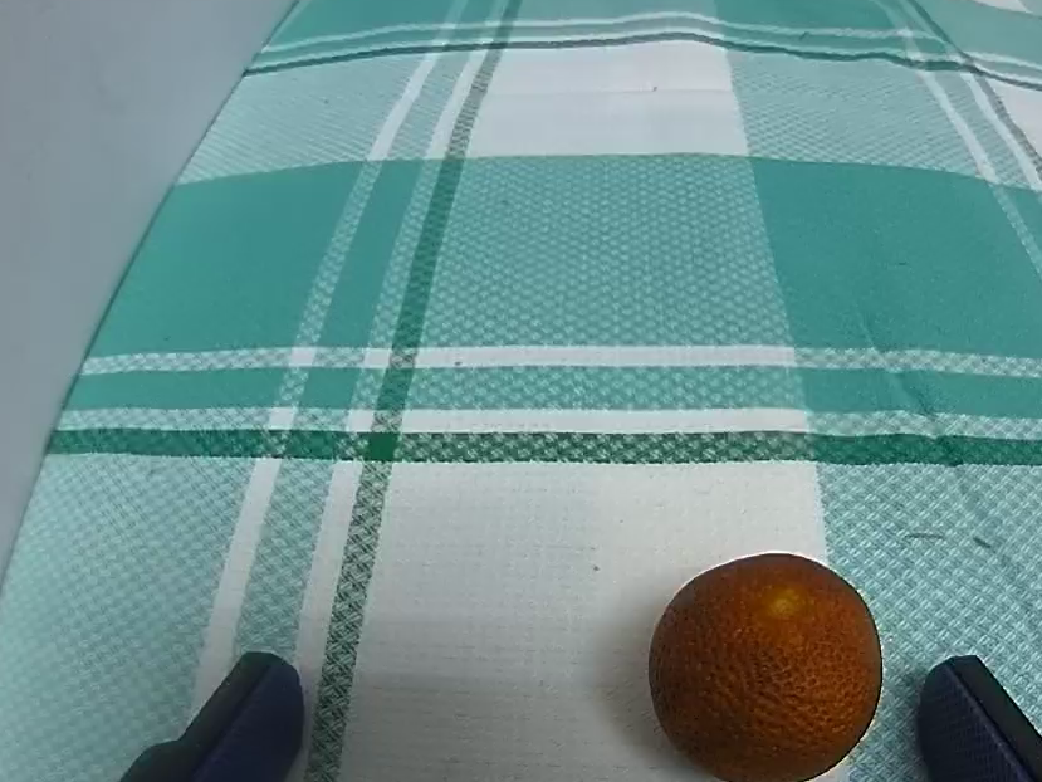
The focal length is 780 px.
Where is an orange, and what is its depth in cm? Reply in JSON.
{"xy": [766, 669], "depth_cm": 8.9}
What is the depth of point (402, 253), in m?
0.174
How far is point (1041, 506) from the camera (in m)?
0.129
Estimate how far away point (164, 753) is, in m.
0.078
